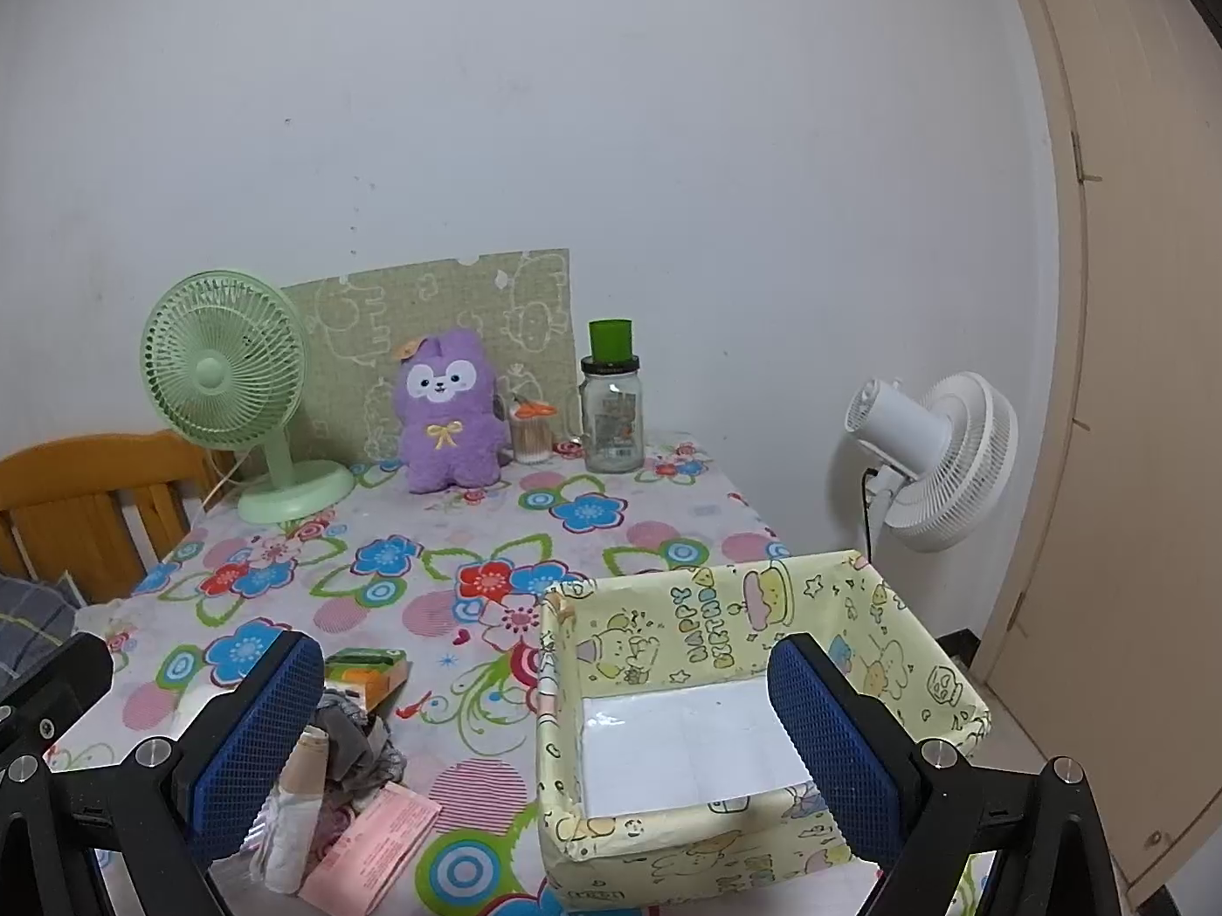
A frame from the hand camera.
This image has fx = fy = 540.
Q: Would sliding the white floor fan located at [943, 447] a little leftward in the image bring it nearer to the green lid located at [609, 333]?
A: Yes.
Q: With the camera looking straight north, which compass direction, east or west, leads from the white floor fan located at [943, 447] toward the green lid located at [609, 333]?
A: West.
